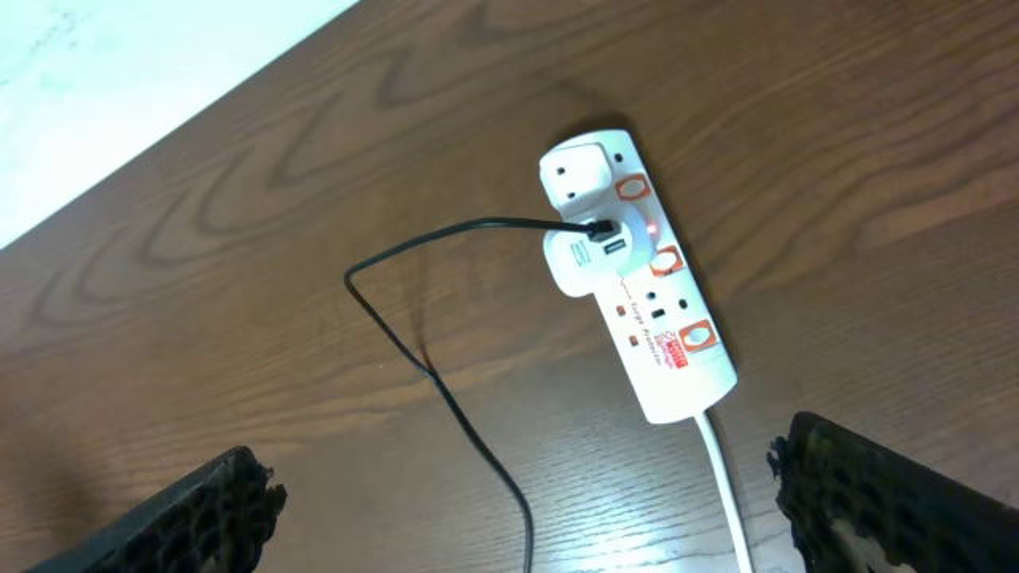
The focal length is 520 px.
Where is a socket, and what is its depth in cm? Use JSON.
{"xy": [596, 180], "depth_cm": 35.6}
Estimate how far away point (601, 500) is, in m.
0.389
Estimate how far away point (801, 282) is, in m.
0.341
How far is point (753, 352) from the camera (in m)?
0.351
